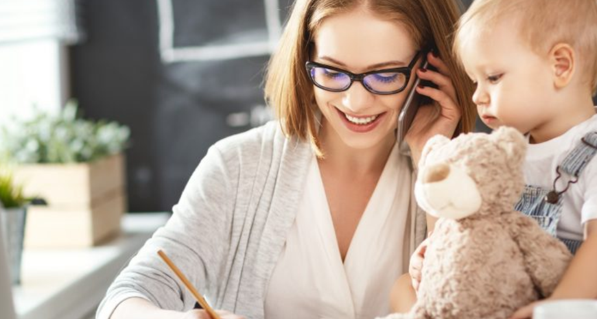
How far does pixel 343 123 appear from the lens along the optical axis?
153cm

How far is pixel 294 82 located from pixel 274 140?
0.41 feet

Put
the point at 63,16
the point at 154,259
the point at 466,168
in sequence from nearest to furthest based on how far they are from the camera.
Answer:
1. the point at 466,168
2. the point at 154,259
3. the point at 63,16

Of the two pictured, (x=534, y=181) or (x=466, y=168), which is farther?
(x=534, y=181)

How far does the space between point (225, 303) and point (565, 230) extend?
0.67 meters

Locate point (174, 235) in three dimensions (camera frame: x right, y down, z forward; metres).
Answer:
(-0.21, 0.13, 1.52)

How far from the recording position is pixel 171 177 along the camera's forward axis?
11.4 feet

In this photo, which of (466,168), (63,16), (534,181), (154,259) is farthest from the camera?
(63,16)

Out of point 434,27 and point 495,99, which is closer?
point 495,99

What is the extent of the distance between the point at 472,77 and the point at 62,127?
1.84 metres

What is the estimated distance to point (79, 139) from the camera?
2800 millimetres

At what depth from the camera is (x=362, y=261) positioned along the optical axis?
5.24 ft

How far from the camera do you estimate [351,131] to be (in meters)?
1.52

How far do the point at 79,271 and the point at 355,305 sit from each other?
1.14 meters

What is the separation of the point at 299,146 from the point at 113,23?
6.53 ft

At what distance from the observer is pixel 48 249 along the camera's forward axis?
2807mm

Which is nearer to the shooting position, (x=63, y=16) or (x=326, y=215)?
(x=326, y=215)

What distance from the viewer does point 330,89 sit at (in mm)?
1498

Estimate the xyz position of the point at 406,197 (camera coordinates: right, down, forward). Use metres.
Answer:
(0.20, 0.07, 1.66)

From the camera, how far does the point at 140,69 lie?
11.4 ft

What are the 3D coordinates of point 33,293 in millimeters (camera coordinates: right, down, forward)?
(-666, 336, 2263)

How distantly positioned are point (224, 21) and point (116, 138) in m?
0.67

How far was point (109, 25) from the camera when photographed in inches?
136
